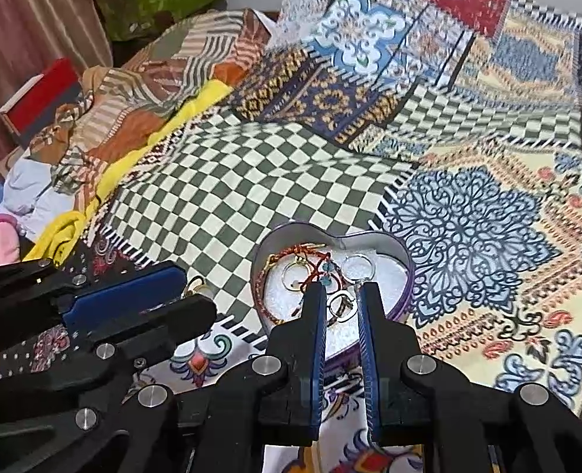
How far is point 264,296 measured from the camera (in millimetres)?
228

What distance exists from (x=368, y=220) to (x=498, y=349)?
13.3cm

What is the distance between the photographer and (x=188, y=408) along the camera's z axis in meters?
0.073

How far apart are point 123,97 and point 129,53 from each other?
944 mm

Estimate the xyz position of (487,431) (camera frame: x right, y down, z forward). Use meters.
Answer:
(0.039, 0.042, 0.061)

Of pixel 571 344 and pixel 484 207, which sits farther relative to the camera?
pixel 484 207

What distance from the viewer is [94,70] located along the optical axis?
0.824 metres

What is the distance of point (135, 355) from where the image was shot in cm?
11.4

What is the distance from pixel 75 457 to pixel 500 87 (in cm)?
50.8

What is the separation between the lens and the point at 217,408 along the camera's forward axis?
68 millimetres

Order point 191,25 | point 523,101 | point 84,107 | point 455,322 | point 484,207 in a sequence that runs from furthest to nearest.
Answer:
point 191,25
point 84,107
point 523,101
point 484,207
point 455,322

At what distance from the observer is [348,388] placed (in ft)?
0.636

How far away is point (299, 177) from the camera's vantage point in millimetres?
297

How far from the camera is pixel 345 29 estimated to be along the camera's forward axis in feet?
1.374

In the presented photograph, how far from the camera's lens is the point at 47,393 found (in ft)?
0.287

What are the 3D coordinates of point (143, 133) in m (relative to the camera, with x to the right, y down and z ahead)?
(-0.300, -0.199, 0.671)

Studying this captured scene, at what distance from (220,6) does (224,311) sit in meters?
1.704

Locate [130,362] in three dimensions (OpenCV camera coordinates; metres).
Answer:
(-0.056, 0.044, 0.113)

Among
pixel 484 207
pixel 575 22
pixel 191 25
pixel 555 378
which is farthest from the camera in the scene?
pixel 191 25

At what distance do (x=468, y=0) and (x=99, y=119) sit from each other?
2.599 ft

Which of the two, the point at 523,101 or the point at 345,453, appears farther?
the point at 523,101

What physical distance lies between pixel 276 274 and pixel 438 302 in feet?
0.345

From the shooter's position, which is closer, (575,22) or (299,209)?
(299,209)
